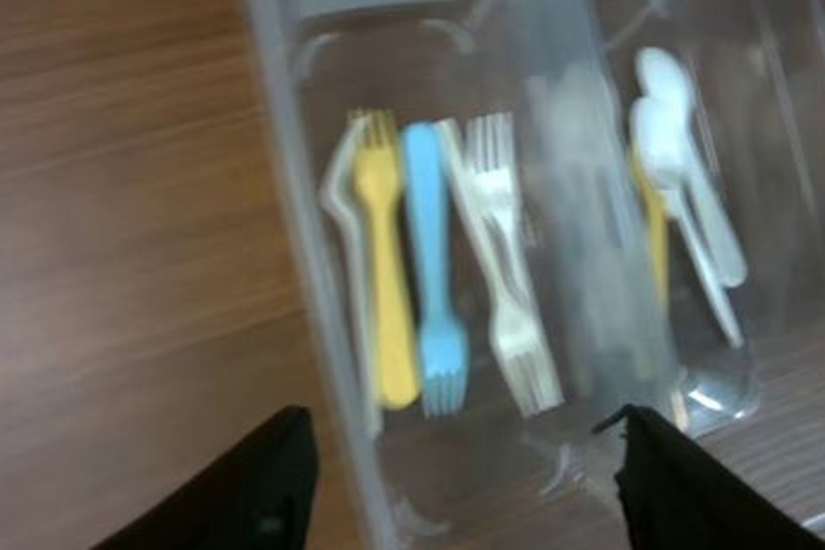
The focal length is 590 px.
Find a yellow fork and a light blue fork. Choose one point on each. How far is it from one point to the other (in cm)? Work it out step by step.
Yellow fork: pixel (378, 178), depth ≈ 30.9 cm
Light blue fork: pixel (443, 337), depth ≈ 31.1 cm
Gap across the image ≈ 9.1 cm
Depth gap = 31.1 - 30.9 = 0.2 cm
Distance = √(gap across the image² + depth gap²) = √(9.1² + 0.2²) = 9.1 cm
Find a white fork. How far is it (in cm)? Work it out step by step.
Location: (518, 333)
Edge pixels: (480, 118), (535, 412)
Span in pixels = √((535 - 480)² + (412 - 118)²) = 299 px
True span ≈ 17.3 cm
Depth = focal length · true span / span in pixels = 590 · 17.3 / 299 = 34.1 cm
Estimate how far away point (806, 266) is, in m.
0.39
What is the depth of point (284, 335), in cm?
30.7
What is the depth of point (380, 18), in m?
0.33
